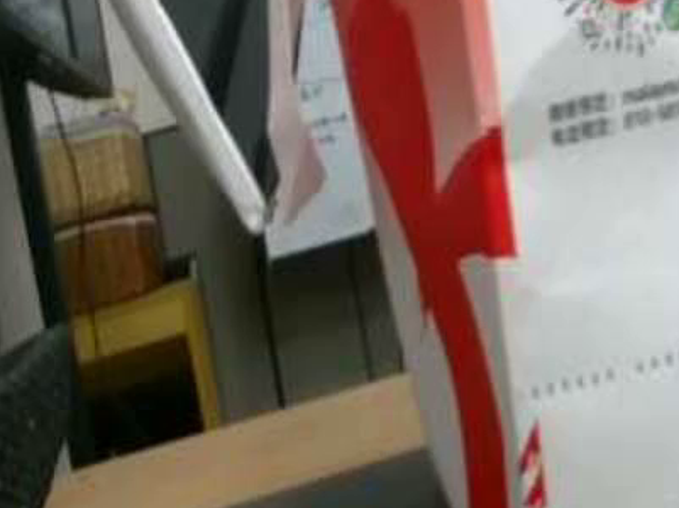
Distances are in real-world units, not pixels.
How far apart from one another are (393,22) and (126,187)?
2112 millimetres

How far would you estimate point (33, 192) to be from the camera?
1.419 meters

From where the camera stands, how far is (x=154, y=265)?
239.7cm

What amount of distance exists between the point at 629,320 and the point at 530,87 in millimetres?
63

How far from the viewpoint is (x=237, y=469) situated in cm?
69.2

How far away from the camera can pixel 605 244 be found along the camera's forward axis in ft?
0.853

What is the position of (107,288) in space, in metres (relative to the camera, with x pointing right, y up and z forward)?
(-0.633, -0.073, 2.256)

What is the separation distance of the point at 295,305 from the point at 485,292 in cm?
247.5

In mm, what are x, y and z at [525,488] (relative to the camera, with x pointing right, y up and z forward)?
(59, -56, 260)

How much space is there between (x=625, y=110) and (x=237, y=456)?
0.542 metres

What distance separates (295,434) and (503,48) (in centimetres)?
54.4

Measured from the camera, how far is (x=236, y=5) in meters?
1.070

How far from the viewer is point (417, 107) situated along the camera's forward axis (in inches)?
12.02

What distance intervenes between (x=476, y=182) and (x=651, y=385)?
73 mm

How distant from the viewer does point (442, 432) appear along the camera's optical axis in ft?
1.150

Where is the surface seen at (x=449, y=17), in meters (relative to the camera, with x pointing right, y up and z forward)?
(0.035, 0.056, 0.267)

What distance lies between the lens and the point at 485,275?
0.269 metres

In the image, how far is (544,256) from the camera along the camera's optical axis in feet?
0.851
